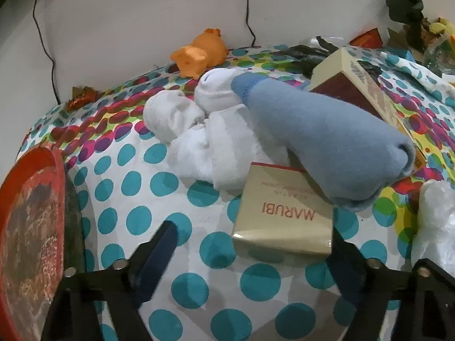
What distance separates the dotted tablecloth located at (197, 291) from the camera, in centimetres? The dotted tablecloth located at (197, 291) sits about 10.3 centimetres away.
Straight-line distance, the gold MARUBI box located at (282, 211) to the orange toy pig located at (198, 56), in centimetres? Close to 20.8 centimetres.
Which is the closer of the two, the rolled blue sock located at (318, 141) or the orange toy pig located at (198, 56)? Should be the rolled blue sock.
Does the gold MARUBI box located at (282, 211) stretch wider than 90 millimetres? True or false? false
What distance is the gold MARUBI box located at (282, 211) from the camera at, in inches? About 3.3 inches from the camera.
